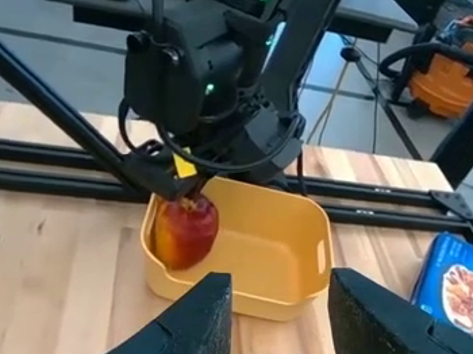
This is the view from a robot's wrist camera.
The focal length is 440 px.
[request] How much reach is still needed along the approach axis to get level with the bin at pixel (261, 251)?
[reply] around 40.4 cm
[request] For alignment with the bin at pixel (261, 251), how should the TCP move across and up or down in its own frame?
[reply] right: 1.1 cm, then down: 19.4 cm
